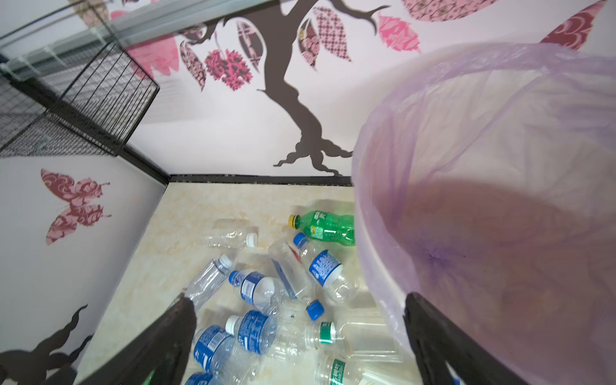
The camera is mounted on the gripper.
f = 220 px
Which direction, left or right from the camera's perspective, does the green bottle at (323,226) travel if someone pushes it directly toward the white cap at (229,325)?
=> left
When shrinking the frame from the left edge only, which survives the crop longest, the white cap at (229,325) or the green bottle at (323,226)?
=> the green bottle
